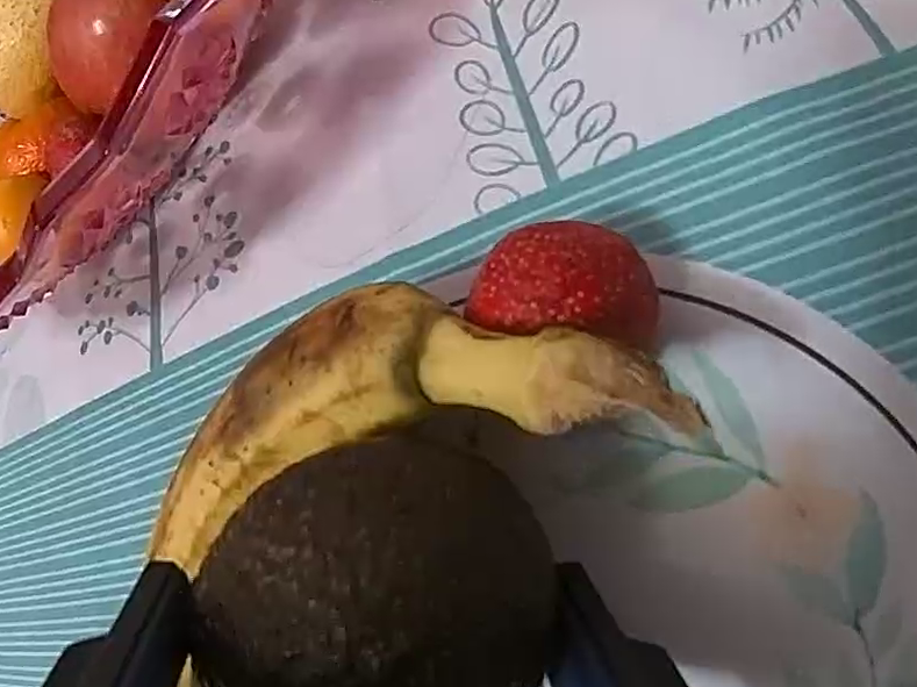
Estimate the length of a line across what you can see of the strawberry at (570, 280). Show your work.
Real span ≈ 2.9 cm
Edges: (480, 269), (656, 291)
Span in the image = √((656 - 480)² + (291 - 269)²) = 177 px
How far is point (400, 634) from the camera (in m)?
0.091
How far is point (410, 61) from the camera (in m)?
0.175
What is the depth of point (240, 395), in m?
0.135
